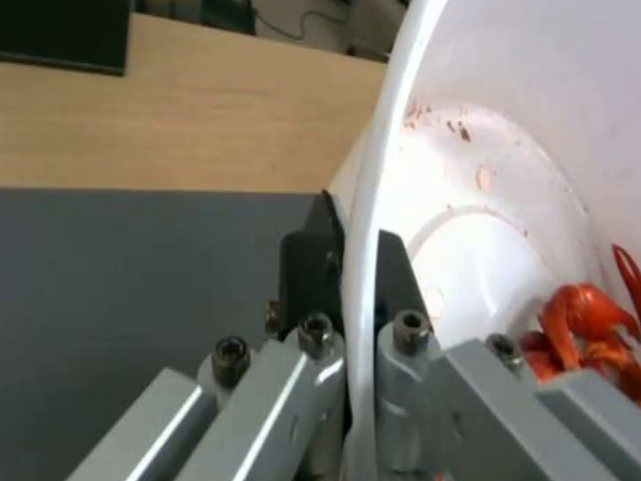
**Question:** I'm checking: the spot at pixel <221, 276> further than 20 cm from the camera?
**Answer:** yes

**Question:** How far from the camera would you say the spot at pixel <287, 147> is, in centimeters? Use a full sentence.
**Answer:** From the viewpoint of this photo, the spot at pixel <287, 147> is 58.9 cm away.

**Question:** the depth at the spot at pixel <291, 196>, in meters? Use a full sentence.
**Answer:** From where the picture was taken, the spot at pixel <291, 196> is about 0.543 m away.

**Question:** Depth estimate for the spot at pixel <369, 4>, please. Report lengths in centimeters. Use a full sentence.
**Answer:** The spot at pixel <369, 4> sits 313.1 cm from the camera.

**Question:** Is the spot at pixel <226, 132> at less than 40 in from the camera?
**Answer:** yes

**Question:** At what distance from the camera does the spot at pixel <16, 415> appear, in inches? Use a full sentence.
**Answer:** The z-distance from the camera to the spot at pixel <16, 415> is 12.0 in.

